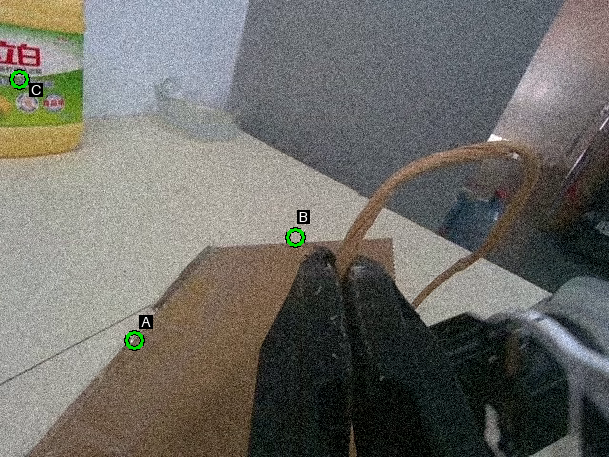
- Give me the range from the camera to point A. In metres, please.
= 0.274
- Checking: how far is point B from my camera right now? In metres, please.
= 0.469
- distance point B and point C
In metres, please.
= 0.342
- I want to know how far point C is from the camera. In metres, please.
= 0.390
